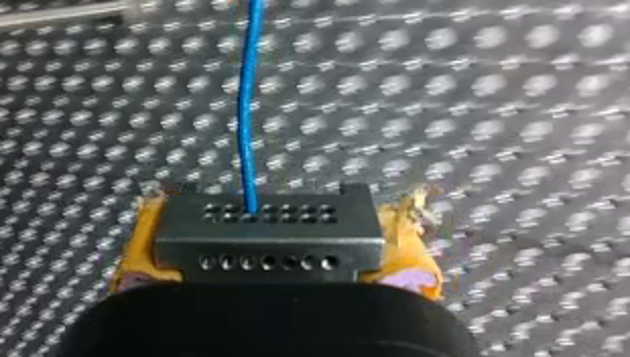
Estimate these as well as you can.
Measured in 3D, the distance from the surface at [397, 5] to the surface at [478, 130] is 7 cm.
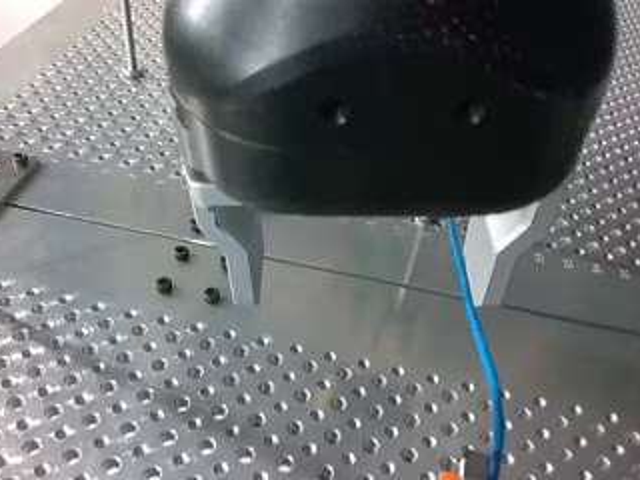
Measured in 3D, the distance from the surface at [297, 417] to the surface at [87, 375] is 11 cm.
